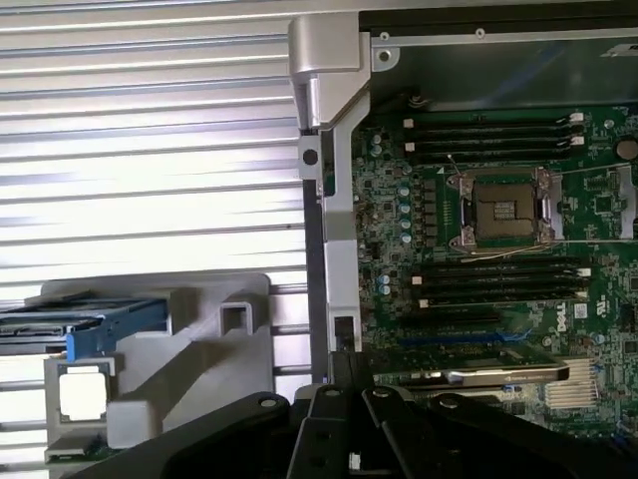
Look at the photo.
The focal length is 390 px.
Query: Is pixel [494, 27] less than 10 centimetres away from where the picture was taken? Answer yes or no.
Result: No.
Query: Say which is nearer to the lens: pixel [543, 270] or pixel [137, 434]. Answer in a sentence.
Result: Out of pixel [543, 270] and pixel [137, 434], closest to the camera is pixel [137, 434].
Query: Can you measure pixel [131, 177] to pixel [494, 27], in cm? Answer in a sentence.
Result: The segment joining pixel [131, 177] and pixel [494, 27] has a length of 32.4 centimetres.
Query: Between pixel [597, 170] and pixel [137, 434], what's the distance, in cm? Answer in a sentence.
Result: Taking depth into account, pixel [597, 170] and pixel [137, 434] are 42.5 centimetres apart.
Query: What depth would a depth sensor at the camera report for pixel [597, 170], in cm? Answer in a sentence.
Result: The camera sees pixel [597, 170] at a depth of 35.5 centimetres.
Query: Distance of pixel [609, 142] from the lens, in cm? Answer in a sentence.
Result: Along the camera's viewing axis, pixel [609, 142] is 35.4 centimetres out.
